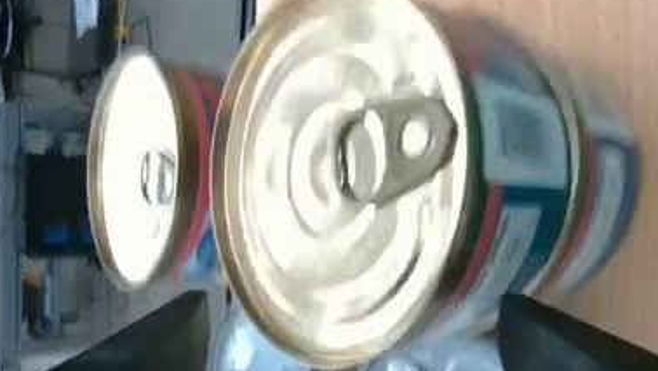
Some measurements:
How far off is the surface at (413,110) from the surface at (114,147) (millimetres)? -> ~149 millimetres
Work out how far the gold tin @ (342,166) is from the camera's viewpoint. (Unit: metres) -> ~0.118 metres
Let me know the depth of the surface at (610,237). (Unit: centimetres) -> ~14.6 centimetres
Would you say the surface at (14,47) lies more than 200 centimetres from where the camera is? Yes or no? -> yes
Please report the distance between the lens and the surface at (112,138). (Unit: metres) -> ~0.217 metres
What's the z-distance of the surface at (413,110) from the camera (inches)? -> ~4.1 inches
